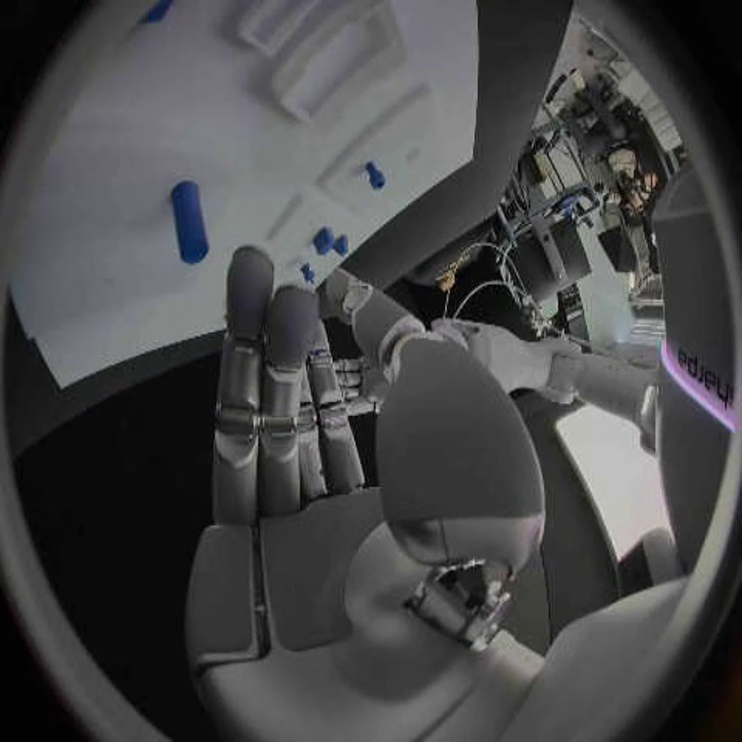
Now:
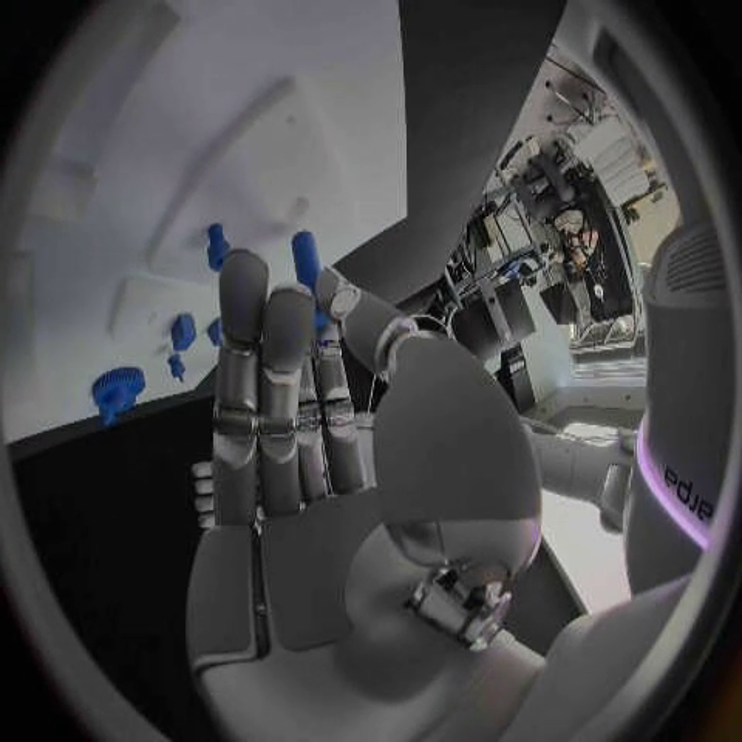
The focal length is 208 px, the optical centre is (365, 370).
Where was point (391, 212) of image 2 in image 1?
[463, 156]
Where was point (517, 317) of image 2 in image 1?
[572, 256]
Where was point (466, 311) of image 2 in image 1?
[520, 249]
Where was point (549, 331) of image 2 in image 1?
[607, 277]
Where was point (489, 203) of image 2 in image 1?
[538, 138]
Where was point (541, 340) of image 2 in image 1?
[599, 287]
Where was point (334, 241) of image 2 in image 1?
[425, 178]
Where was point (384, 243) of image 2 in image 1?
[455, 180]
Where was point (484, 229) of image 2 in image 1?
[535, 165]
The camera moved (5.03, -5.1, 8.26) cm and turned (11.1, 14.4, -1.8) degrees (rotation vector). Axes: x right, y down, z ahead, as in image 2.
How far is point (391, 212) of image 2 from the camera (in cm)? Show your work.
Match in image 1: (463, 156)
Lens distortion: too large to triangulate
Depth: about 18.2 cm
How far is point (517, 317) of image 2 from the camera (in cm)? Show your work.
Match in image 1: (572, 256)
Lens distortion: too large to triangulate
Depth: about 107.6 cm
